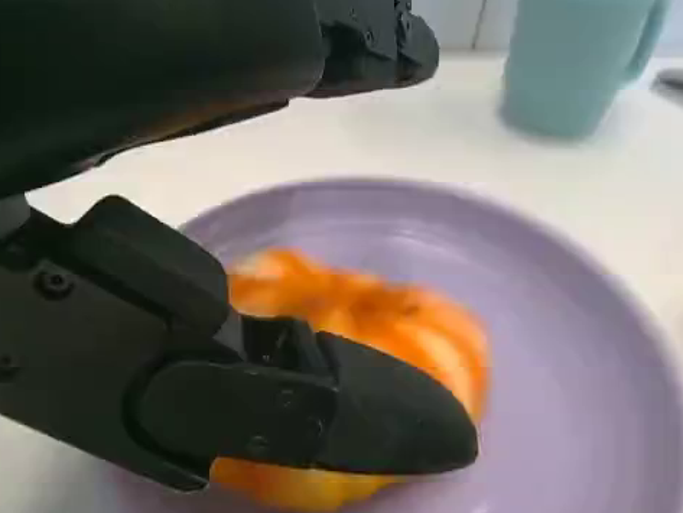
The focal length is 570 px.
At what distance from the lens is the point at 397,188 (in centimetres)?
27.3

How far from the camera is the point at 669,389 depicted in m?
0.202

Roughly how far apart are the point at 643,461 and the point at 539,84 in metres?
0.246

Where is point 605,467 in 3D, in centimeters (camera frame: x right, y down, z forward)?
(8.9, 7.1, 19.5)

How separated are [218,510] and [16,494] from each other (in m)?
0.068

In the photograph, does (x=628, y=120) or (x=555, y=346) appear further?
(x=628, y=120)

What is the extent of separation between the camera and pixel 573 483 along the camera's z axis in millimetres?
194

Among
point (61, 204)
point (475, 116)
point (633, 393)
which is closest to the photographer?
point (633, 393)

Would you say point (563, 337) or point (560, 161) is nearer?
point (563, 337)

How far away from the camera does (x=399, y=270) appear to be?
26.1 centimetres

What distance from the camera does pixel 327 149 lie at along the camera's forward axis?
354 millimetres

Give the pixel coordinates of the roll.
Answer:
(368, 331)

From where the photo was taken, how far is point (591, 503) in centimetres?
18.3

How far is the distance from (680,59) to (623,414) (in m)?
0.443

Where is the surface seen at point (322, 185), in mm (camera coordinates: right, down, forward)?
(-9, -34, 269)

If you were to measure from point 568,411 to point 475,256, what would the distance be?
84 millimetres

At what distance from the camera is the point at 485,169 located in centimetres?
35.1

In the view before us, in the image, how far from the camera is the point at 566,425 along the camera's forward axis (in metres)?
0.209
